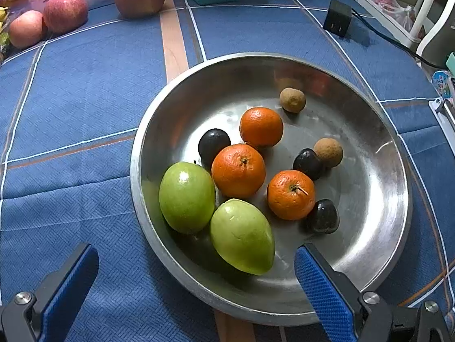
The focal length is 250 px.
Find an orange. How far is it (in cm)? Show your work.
Location: (291, 189)
Edges: (291, 170), (291, 220)
Size in pixels = 220 - 170 = 50 px
True size ≈ 3.5 cm
Depth = focal length * true size / size in pixels = 250 * 3.5 / 50 = 17.5 cm
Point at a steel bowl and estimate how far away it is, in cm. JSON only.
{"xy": [368, 187], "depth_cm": 18.4}
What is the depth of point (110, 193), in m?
0.196
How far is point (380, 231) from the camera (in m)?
0.157
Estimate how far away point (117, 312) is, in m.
0.155
